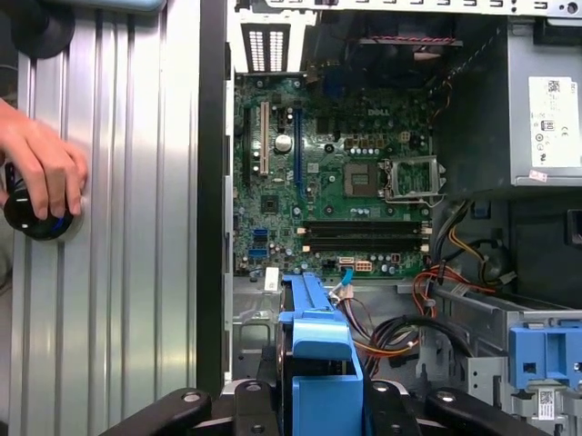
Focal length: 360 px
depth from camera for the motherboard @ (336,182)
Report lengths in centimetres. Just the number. 43.9
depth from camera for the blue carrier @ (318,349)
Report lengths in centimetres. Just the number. 11.1
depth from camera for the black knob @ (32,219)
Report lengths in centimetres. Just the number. 39.0
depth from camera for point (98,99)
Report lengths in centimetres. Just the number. 44.7
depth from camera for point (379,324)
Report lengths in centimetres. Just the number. 41.2
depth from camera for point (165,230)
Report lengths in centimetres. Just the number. 44.5
